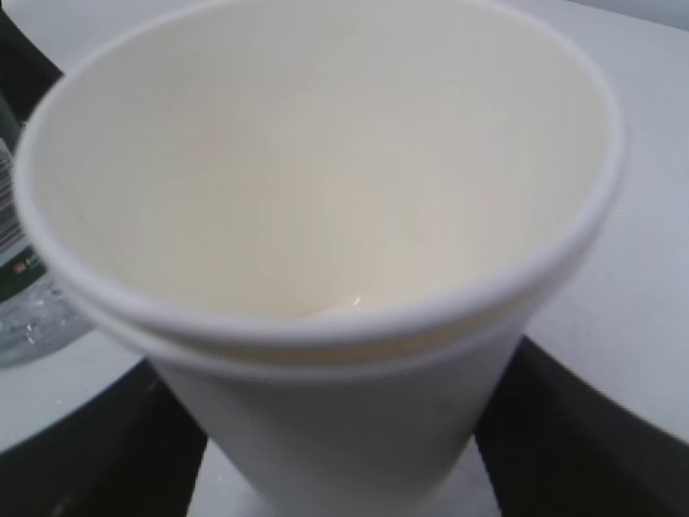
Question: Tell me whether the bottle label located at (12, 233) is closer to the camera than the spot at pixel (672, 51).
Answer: yes

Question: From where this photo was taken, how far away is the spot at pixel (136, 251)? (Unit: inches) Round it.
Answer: 3 inches

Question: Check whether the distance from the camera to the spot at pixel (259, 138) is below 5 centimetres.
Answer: no

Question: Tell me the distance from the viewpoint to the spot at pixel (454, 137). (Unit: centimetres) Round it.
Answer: 9 centimetres

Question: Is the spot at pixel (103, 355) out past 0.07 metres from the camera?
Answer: yes

